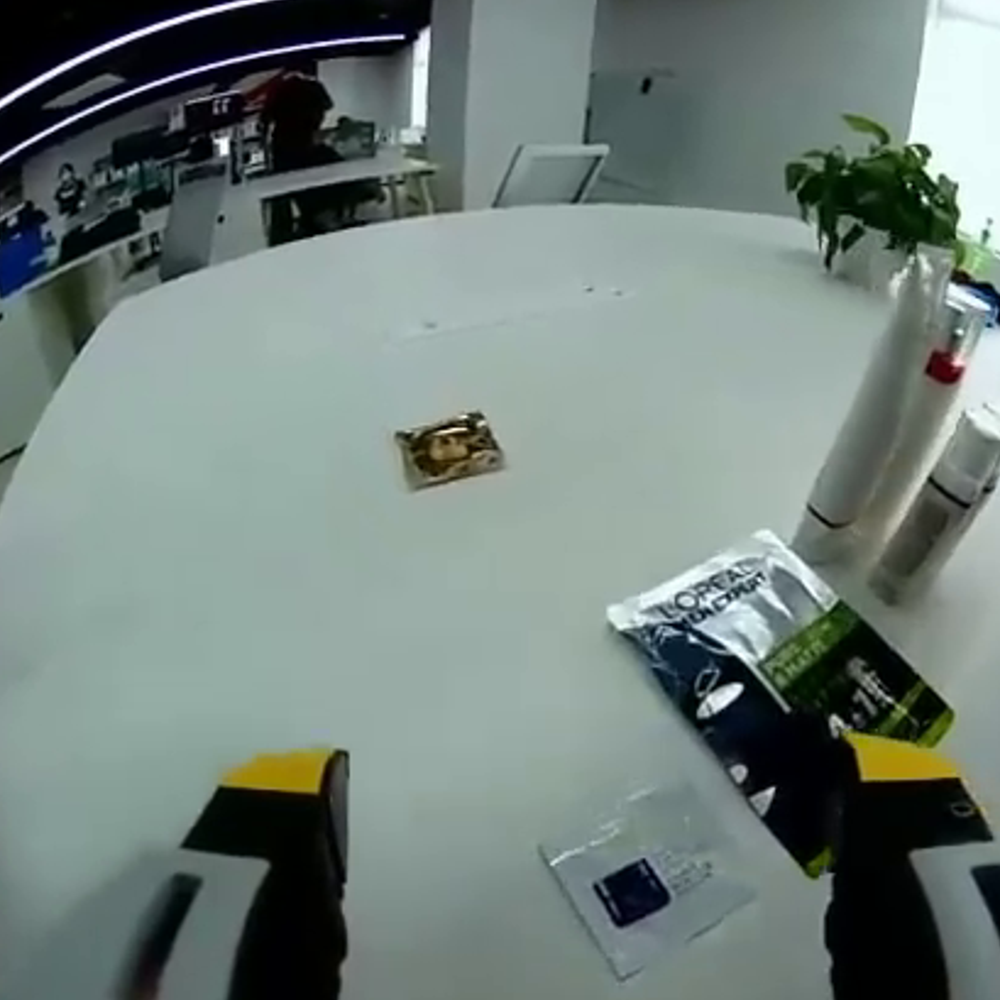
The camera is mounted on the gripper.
Input: With x counting up from the image's left edge, would assigning the small gold packet seen at (448, 451)'s x to the potted plant by mistake give an x that is too large or too small?
Output: Too small.
Input: Scanning the image column by column from right to left, which do you reach first, the small gold packet seen at (448, 451) or the potted plant?
Output: The potted plant.
